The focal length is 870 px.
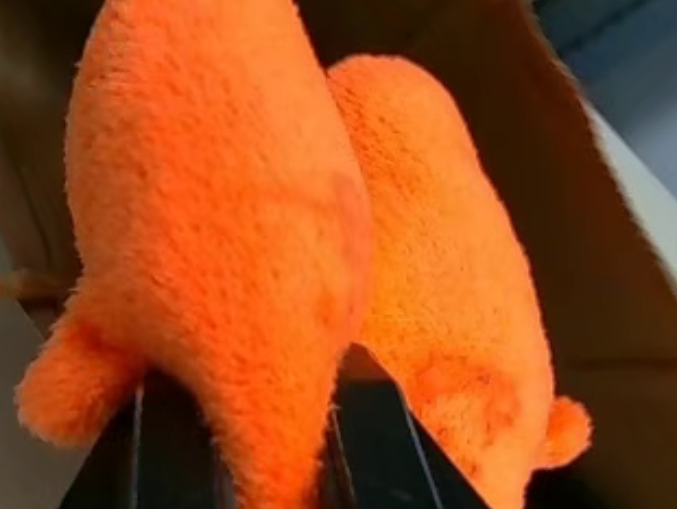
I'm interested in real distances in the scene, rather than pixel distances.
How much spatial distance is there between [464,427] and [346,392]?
38 mm

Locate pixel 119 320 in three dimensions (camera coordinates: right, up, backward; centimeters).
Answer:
(-2.0, -0.6, -7.6)

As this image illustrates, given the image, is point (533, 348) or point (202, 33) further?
point (533, 348)

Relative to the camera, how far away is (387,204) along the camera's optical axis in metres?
0.110

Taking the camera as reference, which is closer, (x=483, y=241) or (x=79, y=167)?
(x=79, y=167)

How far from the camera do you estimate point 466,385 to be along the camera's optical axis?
0.111 m

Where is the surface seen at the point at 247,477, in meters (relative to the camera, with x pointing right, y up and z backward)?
(-0.007, -0.018, -0.068)

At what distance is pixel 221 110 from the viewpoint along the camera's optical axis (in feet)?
0.257

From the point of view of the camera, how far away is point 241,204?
0.245ft

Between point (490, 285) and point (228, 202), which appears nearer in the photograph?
point (228, 202)

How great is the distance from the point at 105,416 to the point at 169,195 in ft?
0.071

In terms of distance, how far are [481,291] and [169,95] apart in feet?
0.174

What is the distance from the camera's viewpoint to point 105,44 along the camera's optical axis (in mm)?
84

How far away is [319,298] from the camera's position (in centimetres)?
7.6

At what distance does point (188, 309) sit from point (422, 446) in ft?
0.072

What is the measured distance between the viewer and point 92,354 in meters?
0.079

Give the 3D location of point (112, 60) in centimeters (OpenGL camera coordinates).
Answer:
(-2.2, 1.9, -8.2)

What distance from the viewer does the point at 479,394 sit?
11.2cm

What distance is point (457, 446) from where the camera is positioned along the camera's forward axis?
10.8 cm
